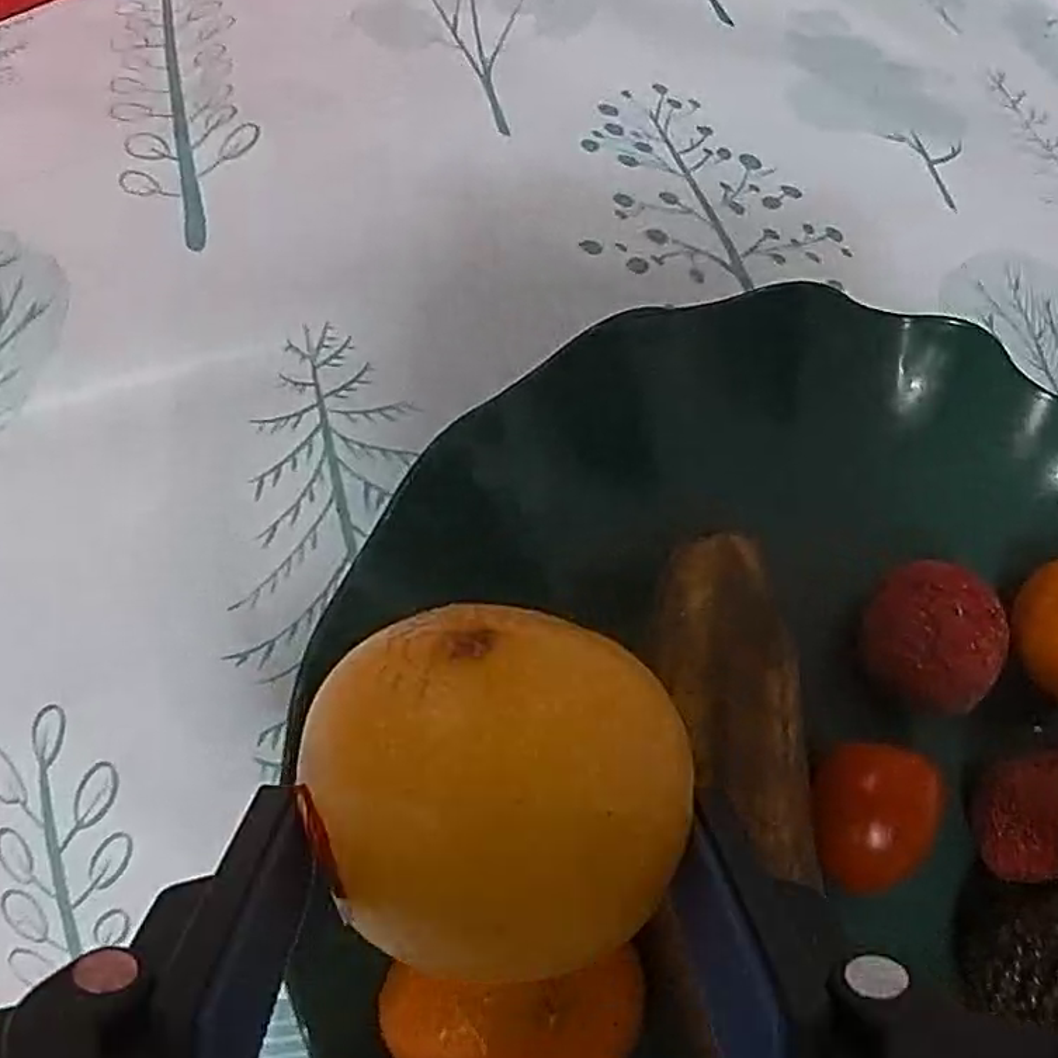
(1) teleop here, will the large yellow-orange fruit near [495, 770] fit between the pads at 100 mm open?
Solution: yep
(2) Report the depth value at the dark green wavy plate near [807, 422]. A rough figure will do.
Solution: 182 mm
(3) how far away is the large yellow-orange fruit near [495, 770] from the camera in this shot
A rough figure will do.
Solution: 93 mm
